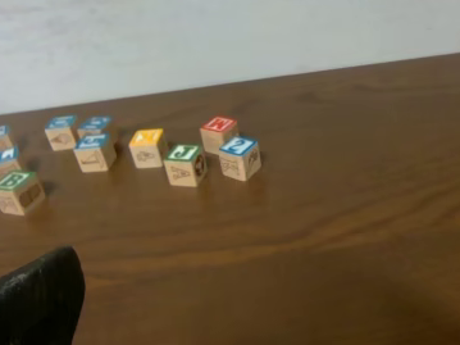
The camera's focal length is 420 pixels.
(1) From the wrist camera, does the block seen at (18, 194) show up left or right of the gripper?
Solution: left
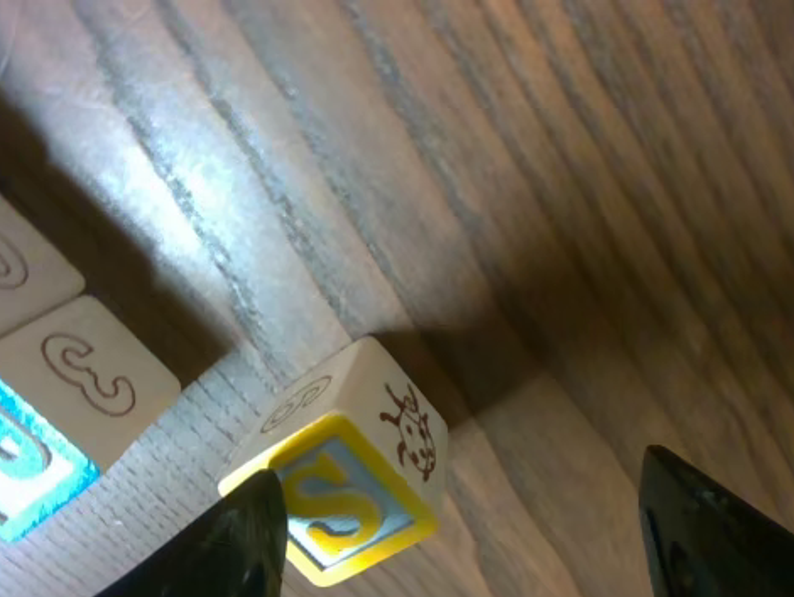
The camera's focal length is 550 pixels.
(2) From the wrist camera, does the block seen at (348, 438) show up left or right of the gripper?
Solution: left
